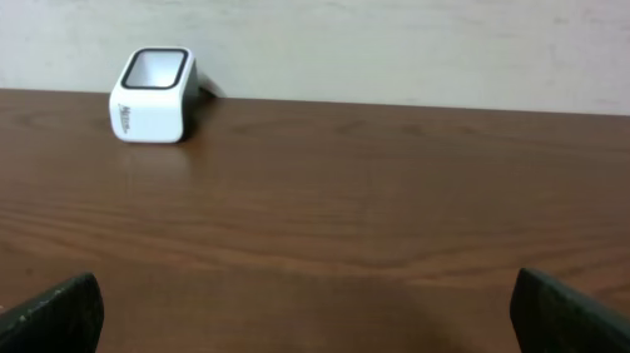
How far left or right should I steer the arm to line up with the boxy white scanner? Give it in mm. No need to be exact. Use signs: + is right.

-173

How far should I advance the hand so its fingertips are level with the boxy white scanner? Give it in mm. No need to be exact.

384

